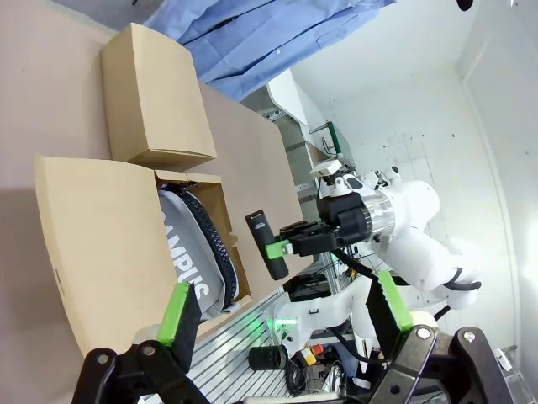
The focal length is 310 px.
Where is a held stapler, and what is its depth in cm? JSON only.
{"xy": [261, 230], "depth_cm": 47.2}
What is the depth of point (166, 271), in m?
0.37
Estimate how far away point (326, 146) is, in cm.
235.7
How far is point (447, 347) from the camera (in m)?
0.08
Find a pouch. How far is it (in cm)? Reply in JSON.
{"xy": [181, 245], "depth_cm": 43.3}
